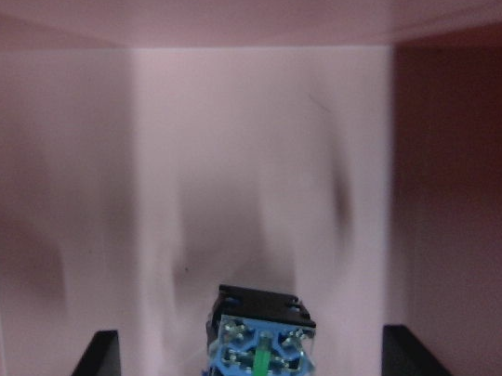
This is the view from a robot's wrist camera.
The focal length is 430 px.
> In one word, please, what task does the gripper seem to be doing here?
Picking
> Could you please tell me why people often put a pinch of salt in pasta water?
Salt seasons the pasta as it cooks, so it tastes less bland.
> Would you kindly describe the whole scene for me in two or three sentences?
The camera looks down into a pale, pinkish compartment that is mostly empty. Near the bottom of the view sits a small blocky part in blue and black, with a green strip and some shiny metallic-looking details. Dark tips, probably the gripper's fingers, show on either side of it along the lower edge.
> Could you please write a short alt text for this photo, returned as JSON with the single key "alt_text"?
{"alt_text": "A small blue and black part with a green strip, seen from above in a pale pinkish bin, with dark gripper tips at the bottom corners."}
